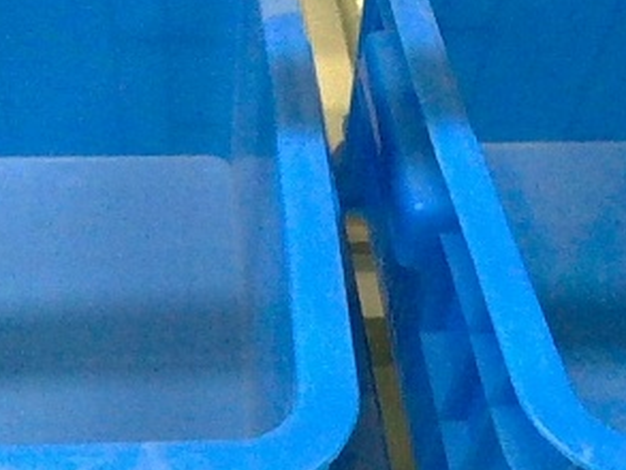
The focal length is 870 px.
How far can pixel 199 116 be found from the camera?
0.491 metres

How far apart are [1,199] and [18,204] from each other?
1.1 centimetres

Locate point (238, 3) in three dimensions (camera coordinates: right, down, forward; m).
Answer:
(-0.037, -0.111, 0.437)

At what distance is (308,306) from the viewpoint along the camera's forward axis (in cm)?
22.8

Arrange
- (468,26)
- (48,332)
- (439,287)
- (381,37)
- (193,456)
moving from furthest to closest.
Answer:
1. (468,26)
2. (48,332)
3. (381,37)
4. (439,287)
5. (193,456)

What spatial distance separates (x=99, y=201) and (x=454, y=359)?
26.6cm

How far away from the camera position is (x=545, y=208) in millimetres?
507

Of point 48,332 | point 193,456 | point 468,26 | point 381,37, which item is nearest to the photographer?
point 193,456

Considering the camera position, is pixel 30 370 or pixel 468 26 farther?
pixel 468 26

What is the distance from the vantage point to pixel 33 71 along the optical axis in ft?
1.518

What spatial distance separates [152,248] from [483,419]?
0.255m

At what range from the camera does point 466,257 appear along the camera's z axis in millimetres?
248

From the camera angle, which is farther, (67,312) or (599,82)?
(599,82)

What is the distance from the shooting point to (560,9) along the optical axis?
47.5cm

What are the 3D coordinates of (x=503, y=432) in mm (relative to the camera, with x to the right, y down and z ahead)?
(49, 51, 221)

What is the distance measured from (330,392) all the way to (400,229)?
4.32 inches

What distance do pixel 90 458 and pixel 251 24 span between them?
0.242 meters

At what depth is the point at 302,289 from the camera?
23.3 centimetres

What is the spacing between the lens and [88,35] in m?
0.450

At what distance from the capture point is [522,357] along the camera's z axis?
0.720 feet

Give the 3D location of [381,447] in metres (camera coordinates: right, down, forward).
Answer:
(0.028, 0.089, 0.353)

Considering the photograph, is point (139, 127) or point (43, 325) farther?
point (139, 127)

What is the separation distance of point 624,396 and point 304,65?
233mm
